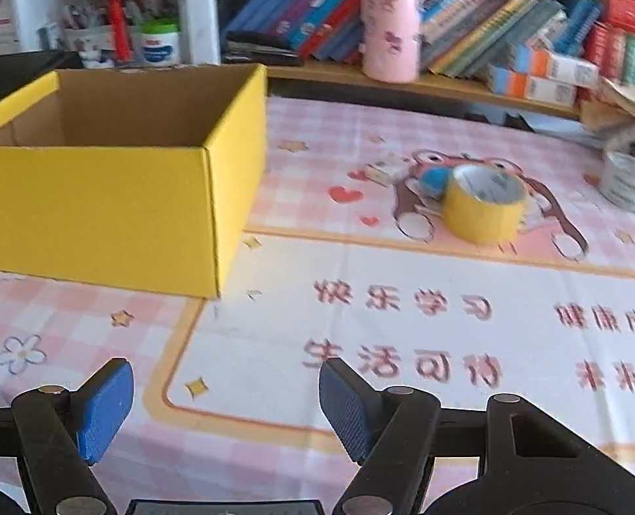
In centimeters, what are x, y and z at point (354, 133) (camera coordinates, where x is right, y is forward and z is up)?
(5.0, 61.2, 15.7)

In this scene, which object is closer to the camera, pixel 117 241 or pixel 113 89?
pixel 117 241

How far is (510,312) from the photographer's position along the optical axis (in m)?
0.35

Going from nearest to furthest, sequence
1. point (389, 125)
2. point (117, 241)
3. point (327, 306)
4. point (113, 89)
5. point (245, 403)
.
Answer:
point (245, 403), point (117, 241), point (327, 306), point (113, 89), point (389, 125)

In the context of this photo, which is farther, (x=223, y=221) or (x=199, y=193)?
(x=223, y=221)

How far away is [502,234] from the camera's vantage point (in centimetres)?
41.8

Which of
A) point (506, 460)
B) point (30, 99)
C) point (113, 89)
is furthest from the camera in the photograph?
point (113, 89)

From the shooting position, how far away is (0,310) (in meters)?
0.31

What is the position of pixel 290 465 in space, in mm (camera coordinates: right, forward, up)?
(-11, 243, -111)

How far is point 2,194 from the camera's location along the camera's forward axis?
29.7 cm

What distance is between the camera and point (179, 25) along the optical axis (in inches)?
29.81

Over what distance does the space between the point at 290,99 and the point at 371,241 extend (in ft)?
1.24

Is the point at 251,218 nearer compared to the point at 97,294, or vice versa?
the point at 97,294

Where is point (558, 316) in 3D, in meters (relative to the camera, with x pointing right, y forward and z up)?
(0.194, 0.352, -0.046)

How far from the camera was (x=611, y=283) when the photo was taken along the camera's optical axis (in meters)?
0.39

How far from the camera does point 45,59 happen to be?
0.70 metres

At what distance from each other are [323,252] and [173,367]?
6.36 inches

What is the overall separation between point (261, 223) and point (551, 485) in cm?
38.1

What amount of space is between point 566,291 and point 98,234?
375mm

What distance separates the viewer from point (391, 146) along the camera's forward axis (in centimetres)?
58.6

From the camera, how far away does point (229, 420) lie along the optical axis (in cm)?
26.2

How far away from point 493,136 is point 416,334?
0.43m

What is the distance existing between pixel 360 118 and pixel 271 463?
0.52m
